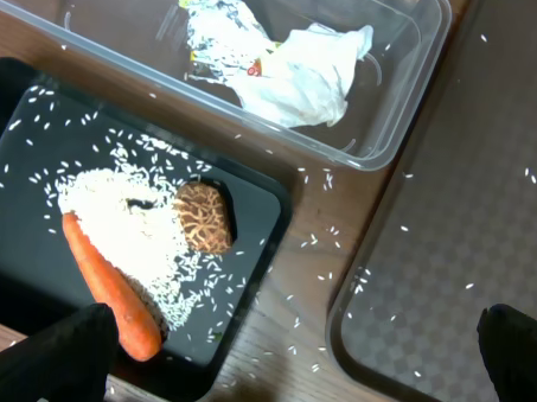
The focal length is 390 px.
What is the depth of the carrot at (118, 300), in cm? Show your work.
Physical size ≈ 14.1 cm
Edge pixels: (68, 214), (151, 356)
Size in pixels = √((151 − 68)² + (356 − 214)²) = 164 px
Depth = focal length × physical size ÷ size in pixels = 390 × 14.1 ÷ 164 = 33.5 cm
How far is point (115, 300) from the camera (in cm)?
30.9
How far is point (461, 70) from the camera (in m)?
0.349
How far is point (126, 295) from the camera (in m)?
0.315
